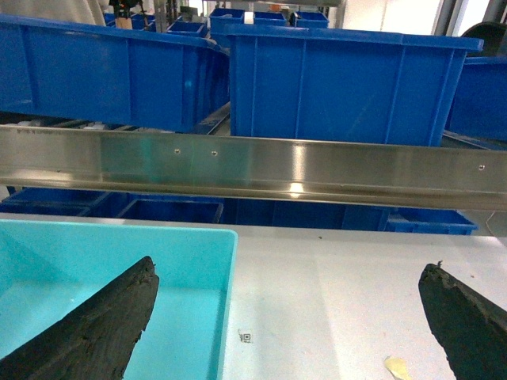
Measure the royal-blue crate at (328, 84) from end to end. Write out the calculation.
Actual span ≈ 31.4 cm
Edge pixels: (231, 79), (454, 91)
Span in the image = √((454 - 231)² + (91 - 79)²) = 223 px
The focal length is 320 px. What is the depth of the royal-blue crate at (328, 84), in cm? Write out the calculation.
Distance = focal length · actual span / span in the image = 320 · 31.4 / 223 = 45.1 cm
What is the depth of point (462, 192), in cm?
49.7
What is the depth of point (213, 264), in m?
0.404
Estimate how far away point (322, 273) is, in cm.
47.9
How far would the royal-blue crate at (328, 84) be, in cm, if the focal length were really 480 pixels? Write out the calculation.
Distance = focal length · actual span / span in the image = 480 · 31.4 / 223 = 67.6 cm
